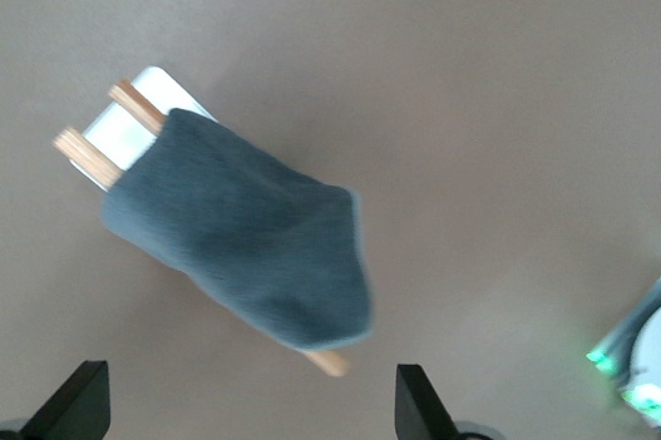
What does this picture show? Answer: A blue cloth is draped over a rack with wooden bars and a white end on a plain greyish-brown surface, with dark gripper fingers at the bottom edge and part of an object with glowing green lights at the right.
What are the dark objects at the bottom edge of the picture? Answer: Gripper fingers
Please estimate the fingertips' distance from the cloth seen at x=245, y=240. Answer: ~14.8 centimeters.
